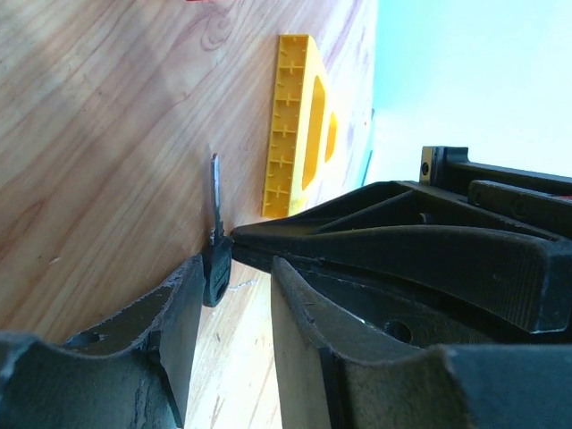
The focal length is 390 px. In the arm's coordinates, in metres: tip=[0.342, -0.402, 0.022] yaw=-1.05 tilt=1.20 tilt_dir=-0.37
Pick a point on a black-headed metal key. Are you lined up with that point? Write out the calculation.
Black-headed metal key: pixel (218, 249)
Spot straight below the gripper: (233, 263)
Error right in the picture ~ 0.009 m, ignoring height (the point only appears left of the landing spot because of the viewpoint)
Error up in the picture ~ 0.000 m
Picture right, in the arm's axes = (cos(yaw), sin(yaw)) = (cos(-1.05), sin(-1.05)) = (0.498, -0.867)
Picture up, in the arm's axes = (-sin(yaw), cos(yaw)) = (0.867, 0.498)
Move = error right * picture right + error up * picture up = 0.009 * (0.498, -0.867) + 0.000 * (0.867, 0.498) = (0.004, -0.008) m
New position = tip + move = (0.342, -0.402) + (0.004, -0.008) = (0.346, -0.410) m
Distance to move = sqrt(0.004**2 + (-0.008)**2) = 0.009 m
Lined up (within 0.02 m)? 0.009 < 0.02, so yes
